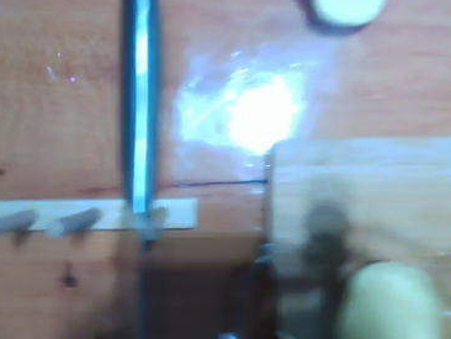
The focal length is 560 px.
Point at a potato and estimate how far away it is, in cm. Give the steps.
Position in the image: (391, 307)
Edges: (339, 308), (442, 305)
Size in the image = √((442 − 339)² + (308 − 305)²) = 103 px
True size ≈ 6.3 cm
Depth = focal length × true size / size in the image = 560 × 6.3 / 103 = 34.3 cm
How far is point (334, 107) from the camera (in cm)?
36.0
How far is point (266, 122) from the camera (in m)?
0.36
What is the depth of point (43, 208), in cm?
37.3
